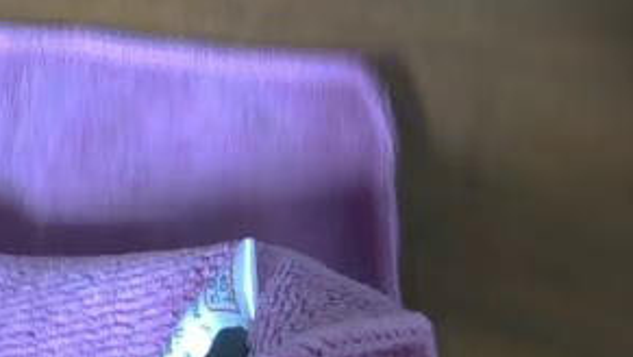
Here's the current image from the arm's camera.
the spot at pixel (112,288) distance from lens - 16cm.
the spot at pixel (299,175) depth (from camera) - 17cm.
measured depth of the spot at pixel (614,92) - 18cm.
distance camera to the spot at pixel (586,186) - 17cm.
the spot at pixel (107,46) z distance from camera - 18cm.
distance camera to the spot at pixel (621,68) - 18cm.
